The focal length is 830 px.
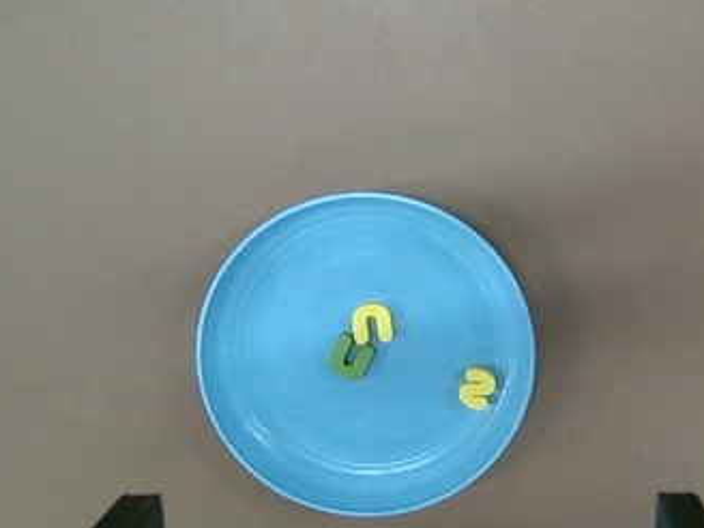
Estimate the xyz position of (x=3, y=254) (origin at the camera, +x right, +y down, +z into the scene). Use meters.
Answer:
(-0.207, -0.007, 0.531)

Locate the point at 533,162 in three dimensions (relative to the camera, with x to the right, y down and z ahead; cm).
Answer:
(10.8, -6.1, 48.5)

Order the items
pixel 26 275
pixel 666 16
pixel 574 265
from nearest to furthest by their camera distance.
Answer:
pixel 666 16, pixel 574 265, pixel 26 275

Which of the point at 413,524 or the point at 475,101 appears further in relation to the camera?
the point at 413,524

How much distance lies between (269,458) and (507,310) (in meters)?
0.171

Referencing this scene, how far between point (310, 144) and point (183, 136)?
2.93 inches

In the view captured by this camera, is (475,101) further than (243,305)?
No

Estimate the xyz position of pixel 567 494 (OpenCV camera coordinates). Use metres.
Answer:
(0.138, 0.147, 0.530)

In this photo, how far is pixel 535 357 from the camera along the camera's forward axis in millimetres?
486

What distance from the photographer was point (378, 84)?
0.484 metres

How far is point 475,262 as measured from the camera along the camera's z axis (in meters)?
0.492

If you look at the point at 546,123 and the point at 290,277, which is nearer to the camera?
the point at 546,123

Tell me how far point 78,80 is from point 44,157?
0.167ft

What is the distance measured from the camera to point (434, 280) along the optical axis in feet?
1.649

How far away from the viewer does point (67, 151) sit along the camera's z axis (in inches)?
20.18

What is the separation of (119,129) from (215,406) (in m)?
0.173

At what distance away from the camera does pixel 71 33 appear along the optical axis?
0.497m

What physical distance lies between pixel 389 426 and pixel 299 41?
0.239 m

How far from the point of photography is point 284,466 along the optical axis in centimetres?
53.0

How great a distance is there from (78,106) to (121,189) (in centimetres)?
5.4

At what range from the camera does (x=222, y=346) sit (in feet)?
1.704

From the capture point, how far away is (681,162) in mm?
475

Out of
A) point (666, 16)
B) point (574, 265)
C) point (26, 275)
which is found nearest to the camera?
point (666, 16)
